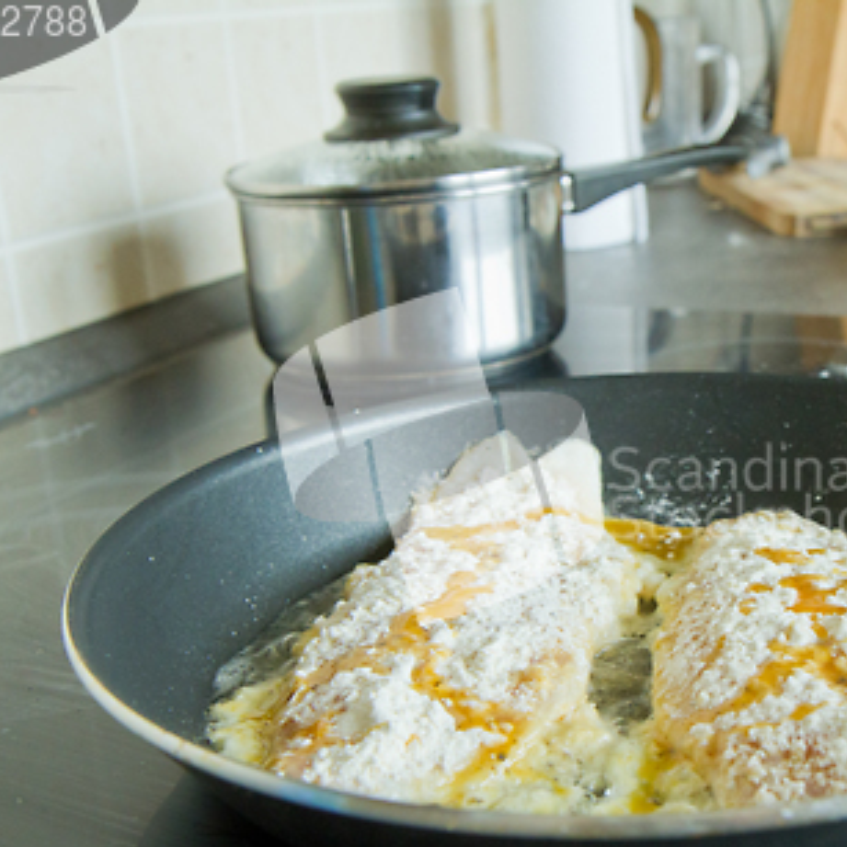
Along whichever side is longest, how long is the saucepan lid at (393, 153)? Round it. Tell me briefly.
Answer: Roughly 14 cm at its longest.
